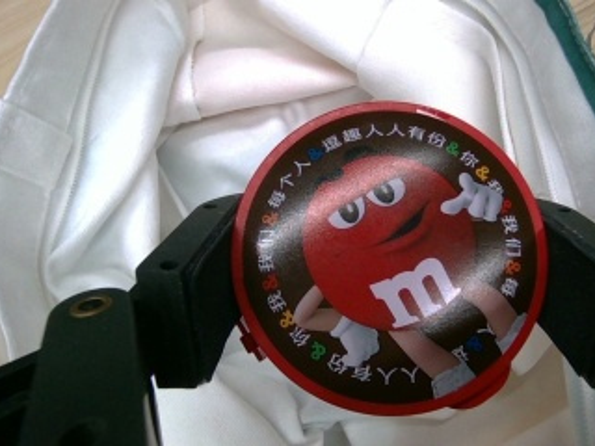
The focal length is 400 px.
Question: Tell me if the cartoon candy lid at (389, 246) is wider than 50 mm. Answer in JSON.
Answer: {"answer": true}

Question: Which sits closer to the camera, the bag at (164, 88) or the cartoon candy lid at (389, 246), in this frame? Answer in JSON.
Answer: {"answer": "cartoon candy lid"}

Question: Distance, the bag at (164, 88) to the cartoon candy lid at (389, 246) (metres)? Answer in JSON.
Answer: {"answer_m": 0.168}

